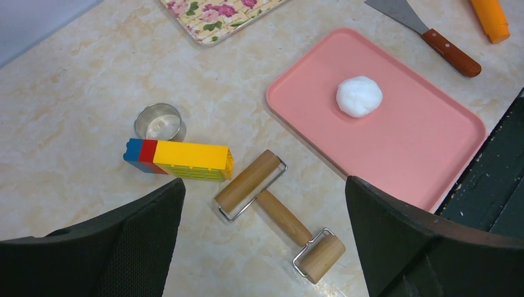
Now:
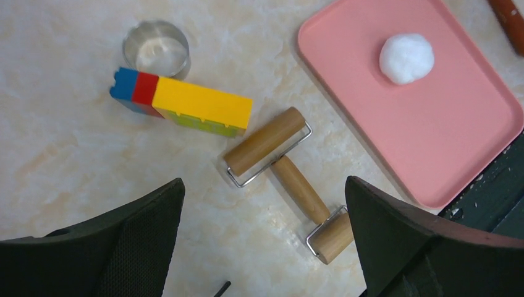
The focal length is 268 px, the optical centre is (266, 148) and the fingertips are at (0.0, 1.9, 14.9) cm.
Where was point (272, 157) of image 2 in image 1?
[256, 193]
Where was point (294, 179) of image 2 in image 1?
[274, 208]
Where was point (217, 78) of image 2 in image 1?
[207, 137]
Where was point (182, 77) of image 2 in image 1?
[179, 140]
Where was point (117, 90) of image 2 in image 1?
[128, 155]
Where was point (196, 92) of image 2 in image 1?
[184, 147]
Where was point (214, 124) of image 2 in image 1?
[200, 169]
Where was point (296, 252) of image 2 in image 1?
[289, 278]
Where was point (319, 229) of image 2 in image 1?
[305, 251]
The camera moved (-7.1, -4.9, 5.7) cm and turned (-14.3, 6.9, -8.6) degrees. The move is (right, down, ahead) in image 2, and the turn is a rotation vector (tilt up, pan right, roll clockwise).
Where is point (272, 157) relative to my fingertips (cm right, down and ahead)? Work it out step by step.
In image 1: (256, 193)
Lens distortion: small
Corrected for the turn = (256, 193) rotated by (14.3, -6.9, 8.6) degrees = (222, 121)
Shift in x = 222 - 272 = -50 px
Pixels from centre = 222 - 266 = -44 px
Depth = (focal length * move right - pixels from centre * move ahead) / shift = (268 * (-7.1) - (-44) * 5.7) / (-50) = (-1902.8 - (-250.8)) / (-50) = -1652 / (-50) = 33.0 cm
Right of the camera = (x - centre x) * depth / focal length = (272 - 266) * 33.0 / 268 = 0.7 cm
Down from the camera = (y - centre y) * depth / focal length = (157 - 148) * 33.0 / 268 = 1.1 cm
From the fingertips = (right, down, depth) - fingertips = (0.7, 1.1, 33.0) - (0.0, 1.9, 14.9) = (0.7, -0.8, 18.1) cm
Between the fingers? no
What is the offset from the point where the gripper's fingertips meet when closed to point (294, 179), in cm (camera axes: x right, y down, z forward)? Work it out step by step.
In image 1: (274, 208)
Lens distortion: small
Corrected for the turn = (274, 208) rotated by (14.3, -6.9, 8.6) degrees = (238, 139)
Shift in x = 238 - 294 = -56 px
Pixels from centre = 238 - 266 = -28 px
Depth = (focal length * move right - pixels from centre * move ahead) / shift = (268 * (-7.1) - (-28) * 5.7) / (-56) = (-1902.8 - (-159.6)) / (-56) = -1743.2 / (-56) = 31.1 cm
Right of the camera = (x - centre x) * depth / focal length = (294 - 266) * 31.1 / 268 = 3.2 cm
Down from the camera = (y - centre y) * depth / focal length = (179 - 148) * 31.1 / 268 = 3.6 cm
From the fingertips = (right, down, depth) - fingertips = (3.2, 3.6, 31.1) - (0.0, 1.9, 14.9) = (3.2, 1.7, 16.2) cm
Between the fingers? no
